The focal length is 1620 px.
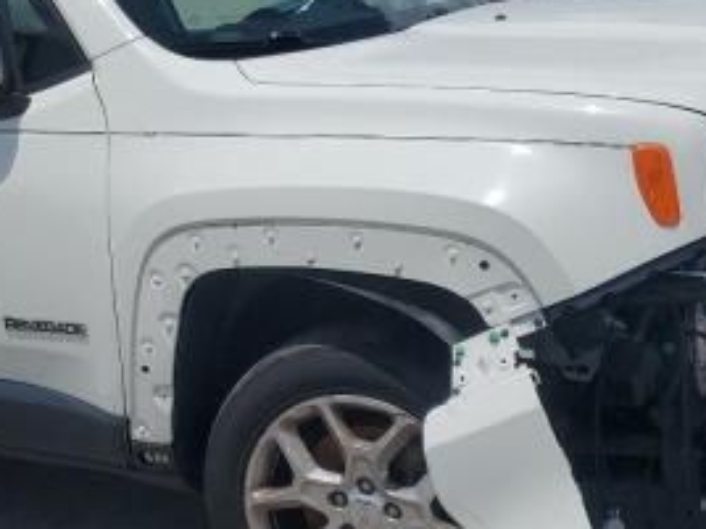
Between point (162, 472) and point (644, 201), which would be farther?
point (162, 472)

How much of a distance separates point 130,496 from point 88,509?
0.15 m

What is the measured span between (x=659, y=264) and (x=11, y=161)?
1.61 metres

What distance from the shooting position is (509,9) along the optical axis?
4727mm

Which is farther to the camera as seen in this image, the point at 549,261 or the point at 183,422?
the point at 183,422

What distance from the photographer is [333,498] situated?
3.67m

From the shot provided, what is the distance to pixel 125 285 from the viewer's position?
3811 millimetres

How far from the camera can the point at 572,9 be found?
15.1ft

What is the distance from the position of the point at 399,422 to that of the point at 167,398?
632 millimetres

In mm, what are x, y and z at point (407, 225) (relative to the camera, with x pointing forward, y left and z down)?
(3379, -111, -82)

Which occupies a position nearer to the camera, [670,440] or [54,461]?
[670,440]

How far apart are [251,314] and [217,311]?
9 centimetres

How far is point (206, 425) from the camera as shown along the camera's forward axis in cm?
395

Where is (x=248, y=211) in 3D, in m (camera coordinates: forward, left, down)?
(3.57, 0.23, -0.12)

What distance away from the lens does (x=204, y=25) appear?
3.97m

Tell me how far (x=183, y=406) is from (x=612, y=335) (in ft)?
3.46

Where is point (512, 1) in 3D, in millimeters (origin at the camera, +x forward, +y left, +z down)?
(5056, -491, -815)

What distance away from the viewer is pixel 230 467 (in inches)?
147

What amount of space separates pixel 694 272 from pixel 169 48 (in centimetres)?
133

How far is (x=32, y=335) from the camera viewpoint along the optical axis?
403cm

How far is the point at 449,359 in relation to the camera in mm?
3530
